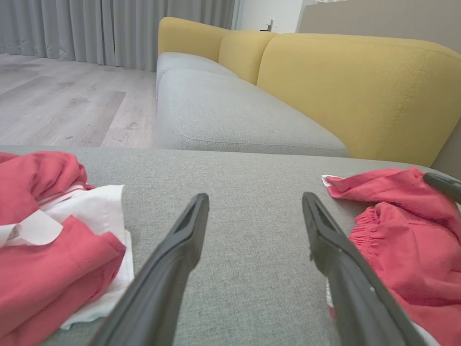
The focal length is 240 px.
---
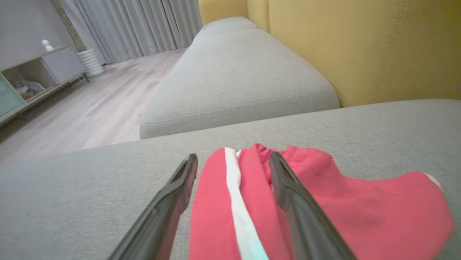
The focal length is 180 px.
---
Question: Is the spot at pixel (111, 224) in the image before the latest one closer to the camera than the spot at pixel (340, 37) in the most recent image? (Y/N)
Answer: Y

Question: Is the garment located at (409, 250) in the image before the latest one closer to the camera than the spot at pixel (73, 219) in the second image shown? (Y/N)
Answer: Y

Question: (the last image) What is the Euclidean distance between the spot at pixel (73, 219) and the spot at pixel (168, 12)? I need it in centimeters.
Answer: ~355.2 cm

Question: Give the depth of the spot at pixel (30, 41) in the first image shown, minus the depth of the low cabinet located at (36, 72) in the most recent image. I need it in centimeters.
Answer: 97.2 cm

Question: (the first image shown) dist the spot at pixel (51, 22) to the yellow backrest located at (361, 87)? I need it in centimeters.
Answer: ~351.1 cm

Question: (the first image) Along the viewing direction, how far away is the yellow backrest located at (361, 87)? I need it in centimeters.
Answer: ~73.9 cm

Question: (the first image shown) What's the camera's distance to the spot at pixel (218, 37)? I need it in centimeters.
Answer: ~248.7 cm

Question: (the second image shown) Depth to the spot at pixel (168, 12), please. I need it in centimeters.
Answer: ~282.8 cm

